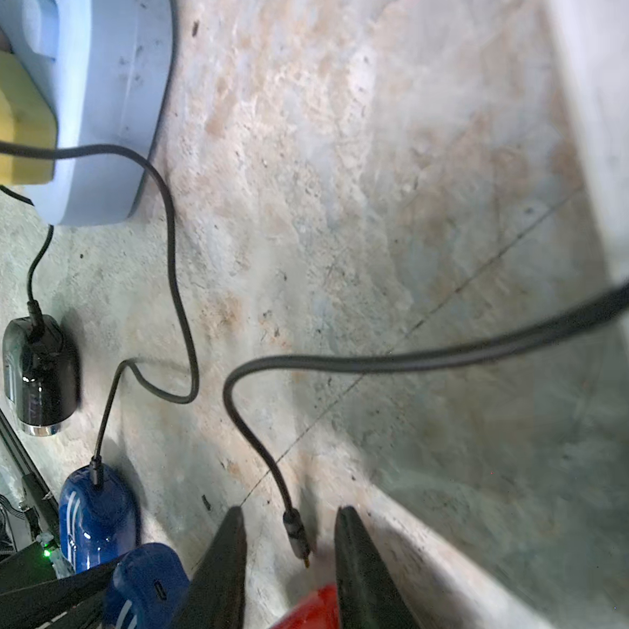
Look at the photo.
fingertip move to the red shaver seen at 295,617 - right by 0.3cm, down by 3.1cm and back by 0.4cm
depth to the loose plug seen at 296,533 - 12.2cm
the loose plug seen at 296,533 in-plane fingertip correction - right by 0.4cm and down by 2.6cm
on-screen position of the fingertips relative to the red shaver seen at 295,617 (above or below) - above
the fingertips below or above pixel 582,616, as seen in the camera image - above
